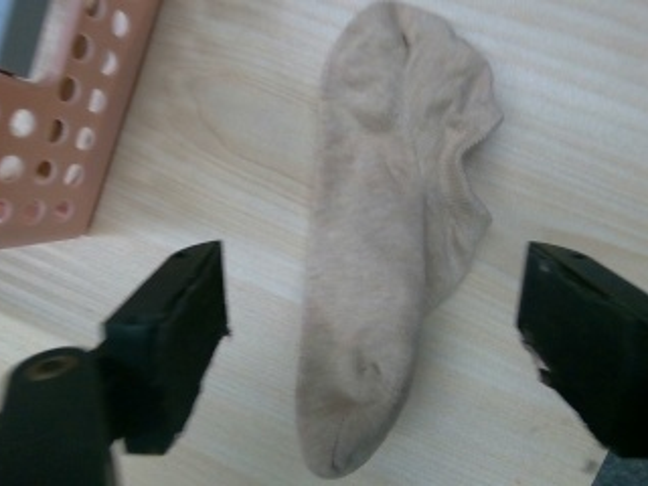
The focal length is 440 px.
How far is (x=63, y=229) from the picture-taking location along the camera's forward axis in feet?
0.591

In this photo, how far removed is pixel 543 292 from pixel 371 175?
0.103 metres

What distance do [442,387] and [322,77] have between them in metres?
0.137

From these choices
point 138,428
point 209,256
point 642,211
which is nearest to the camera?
point 138,428

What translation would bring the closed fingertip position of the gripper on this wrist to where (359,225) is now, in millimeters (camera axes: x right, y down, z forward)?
(3, -14, 70)

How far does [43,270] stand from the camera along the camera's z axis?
0.666ft

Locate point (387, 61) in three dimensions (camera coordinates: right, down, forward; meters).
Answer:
(0.026, -0.072, 0.175)

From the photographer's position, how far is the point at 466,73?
0.558 feet

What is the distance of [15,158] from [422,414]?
0.579 feet

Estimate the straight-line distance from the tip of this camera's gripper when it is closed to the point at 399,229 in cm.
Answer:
7.1

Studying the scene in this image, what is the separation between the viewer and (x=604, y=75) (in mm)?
165

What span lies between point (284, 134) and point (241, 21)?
0.165ft

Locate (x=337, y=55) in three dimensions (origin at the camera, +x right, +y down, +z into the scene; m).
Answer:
(0.005, -0.075, 0.177)

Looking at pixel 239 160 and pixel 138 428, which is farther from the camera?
pixel 239 160

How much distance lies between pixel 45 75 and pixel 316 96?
9.5cm

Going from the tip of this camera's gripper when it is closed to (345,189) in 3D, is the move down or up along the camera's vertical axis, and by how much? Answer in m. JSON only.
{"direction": "up", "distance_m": 0.029}

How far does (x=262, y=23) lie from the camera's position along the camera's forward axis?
182mm

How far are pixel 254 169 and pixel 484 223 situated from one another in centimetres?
9.7

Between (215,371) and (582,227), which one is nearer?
(582,227)

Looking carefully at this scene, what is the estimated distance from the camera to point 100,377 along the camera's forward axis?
0.063 metres

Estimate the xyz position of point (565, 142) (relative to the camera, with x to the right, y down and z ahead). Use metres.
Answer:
(0.094, -0.039, 0.169)

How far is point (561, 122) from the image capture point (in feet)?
0.553

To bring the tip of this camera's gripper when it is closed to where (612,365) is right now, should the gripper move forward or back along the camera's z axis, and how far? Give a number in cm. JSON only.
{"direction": "back", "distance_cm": 4.4}

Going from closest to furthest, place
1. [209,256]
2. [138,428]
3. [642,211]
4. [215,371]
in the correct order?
1. [138,428]
2. [209,256]
3. [642,211]
4. [215,371]

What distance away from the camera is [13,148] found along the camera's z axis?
13.8cm

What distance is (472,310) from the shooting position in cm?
17.8
